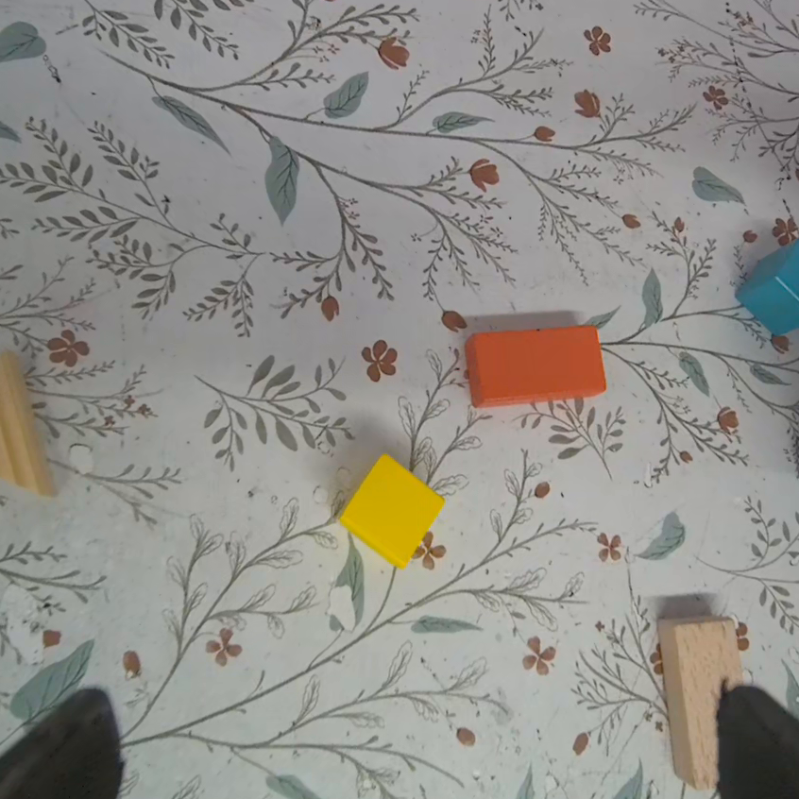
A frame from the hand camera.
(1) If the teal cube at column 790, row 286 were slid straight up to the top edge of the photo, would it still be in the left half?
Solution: No.
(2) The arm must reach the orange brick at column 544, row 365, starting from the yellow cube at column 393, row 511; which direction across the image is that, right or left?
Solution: Right.
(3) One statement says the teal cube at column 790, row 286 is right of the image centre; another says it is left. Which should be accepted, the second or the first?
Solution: The first.
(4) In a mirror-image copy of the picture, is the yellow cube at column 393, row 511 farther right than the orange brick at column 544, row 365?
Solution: Yes.
